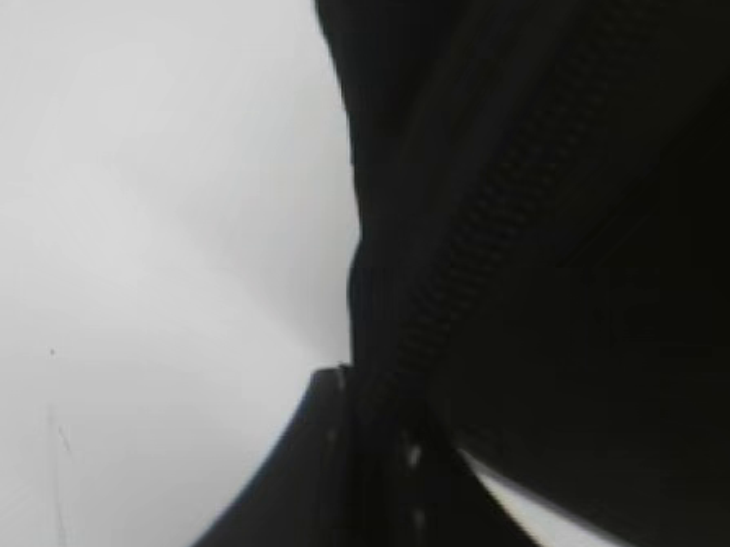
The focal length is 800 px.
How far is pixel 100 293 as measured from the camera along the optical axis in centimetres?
27.7

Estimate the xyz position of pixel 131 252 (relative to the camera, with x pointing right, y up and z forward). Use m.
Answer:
(-0.082, 0.008, 0.280)

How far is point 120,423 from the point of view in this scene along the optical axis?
25.7 centimetres

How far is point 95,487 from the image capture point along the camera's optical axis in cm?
25.1

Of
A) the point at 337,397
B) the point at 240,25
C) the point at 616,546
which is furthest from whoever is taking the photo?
the point at 240,25

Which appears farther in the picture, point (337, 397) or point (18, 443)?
point (18, 443)

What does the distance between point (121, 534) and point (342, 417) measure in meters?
0.167

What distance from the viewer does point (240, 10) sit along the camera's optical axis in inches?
12.30

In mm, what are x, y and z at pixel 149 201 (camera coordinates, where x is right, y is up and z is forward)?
(-78, 26, 287)

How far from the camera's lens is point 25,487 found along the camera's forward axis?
0.257 metres

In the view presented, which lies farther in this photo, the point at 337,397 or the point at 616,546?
the point at 616,546

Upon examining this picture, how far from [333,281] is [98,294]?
0.084m

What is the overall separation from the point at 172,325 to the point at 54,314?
0.046 m

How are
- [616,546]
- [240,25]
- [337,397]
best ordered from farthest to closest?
[240,25], [616,546], [337,397]

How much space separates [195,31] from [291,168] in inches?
3.18

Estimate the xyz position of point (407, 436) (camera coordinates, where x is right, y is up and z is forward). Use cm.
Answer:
(0.5, -1.9, 9.7)

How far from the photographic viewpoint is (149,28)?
1.050ft

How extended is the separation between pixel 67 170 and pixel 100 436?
105 mm

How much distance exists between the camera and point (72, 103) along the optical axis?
1.028 feet

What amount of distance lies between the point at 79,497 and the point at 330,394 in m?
0.172

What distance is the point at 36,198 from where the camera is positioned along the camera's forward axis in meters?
0.300

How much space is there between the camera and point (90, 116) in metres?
0.309

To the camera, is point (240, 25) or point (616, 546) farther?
point (240, 25)
